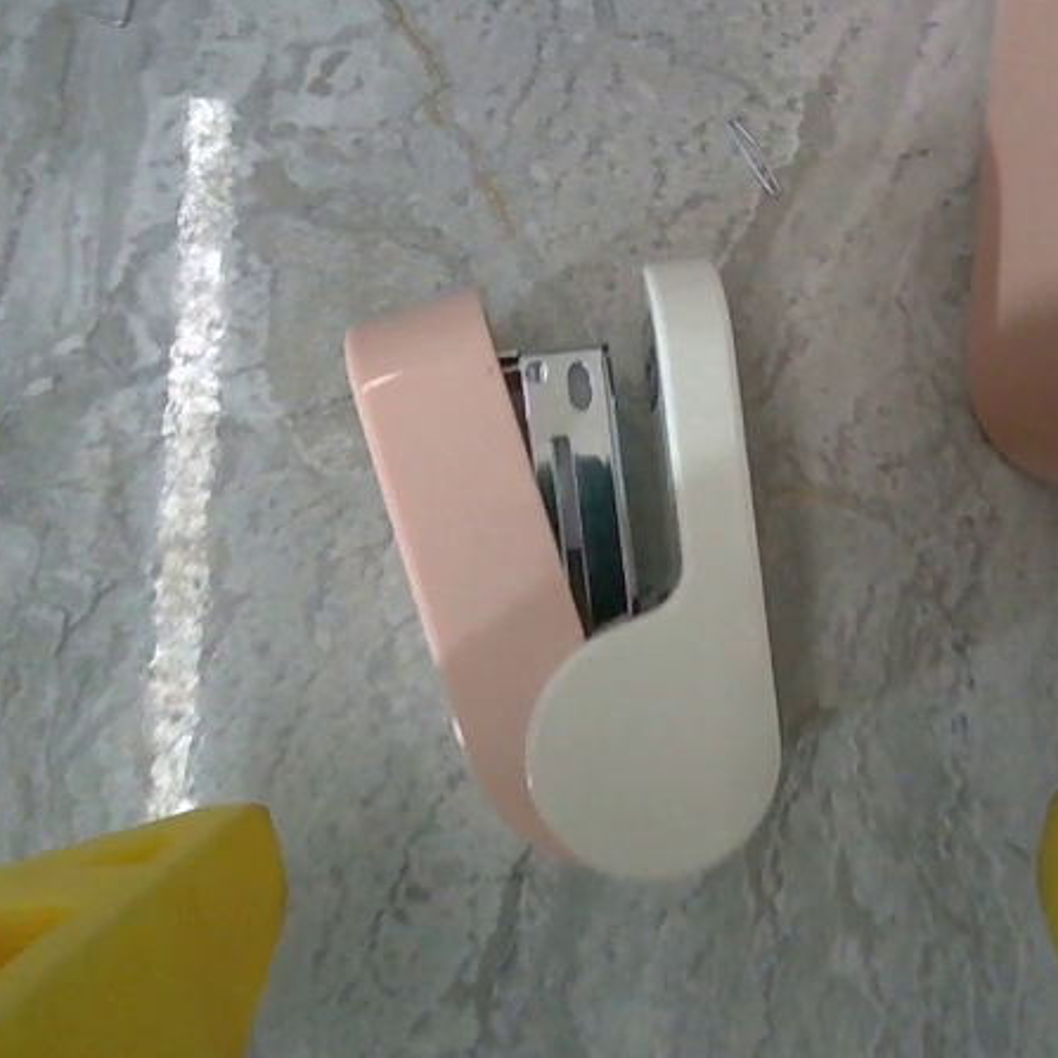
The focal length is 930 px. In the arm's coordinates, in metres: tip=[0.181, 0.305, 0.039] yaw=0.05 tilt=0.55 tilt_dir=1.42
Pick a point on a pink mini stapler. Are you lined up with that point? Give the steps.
Pink mini stapler: at (614, 701)
Going straight down, the gripper lands at: (661, 840)
Gap right in the image ≈ -0.005 m
Gap up in the image ≈ 0.013 m
Image right, in the arm's axes = (cos(yaw), sin(yaw)) = (cos(0.05), sin(0.05)) = (0.999, 0.050)
Image up, in the arm's axes = (-sin(yaw), cos(yaw)) = (-0.050, 0.999)
Move = gap right × image right + gap up × image up = -0.005 × (0.999, 0.050) + 0.013 × (-0.050, 0.999) = (-0.006, 0.013) m
Target = tip + move = (0.181, 0.305) + (-0.006, 0.013) = (0.175, 0.318) m
Distance to move = √((-0.006)² + 0.013²) = 0.014 m
Lined up (within 0.02 m)? 0.014 < 0.02, so yes
